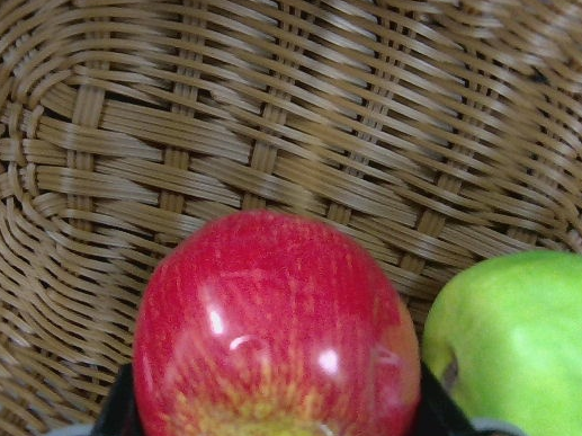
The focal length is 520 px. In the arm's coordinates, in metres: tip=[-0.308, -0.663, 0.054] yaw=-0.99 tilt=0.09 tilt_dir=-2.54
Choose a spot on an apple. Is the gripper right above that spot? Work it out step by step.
Apple: at (278, 347)
Where the gripper would land: (263, 327)
Gap right in the image ≈ -0.001 m
Gap up in the image ≈ 0.031 m (measured parallel to the ground, though from here the point appears below the landing spot)
Image right, in the arm's axes = (cos(yaw), sin(yaw)) = (cos(-0.99), sin(-0.99)) = (0.549, -0.836)
Image up, in the arm's axes = (-sin(yaw), cos(yaw)) = (0.836, 0.549)
Move = gap right * image right + gap up * image up = -0.001 * (0.549, -0.836) + 0.031 * (0.836, 0.549) = (0.025, 0.018) m
New position = tip + move = (-0.308, -0.663) + (0.025, 0.018) = (-0.283, -0.645) m
Distance to move = sqrt(0.025^2 + 0.018^2) = 0.031 m
Lined up (within 0.02 m)? 0.031 >= 0.02, so no
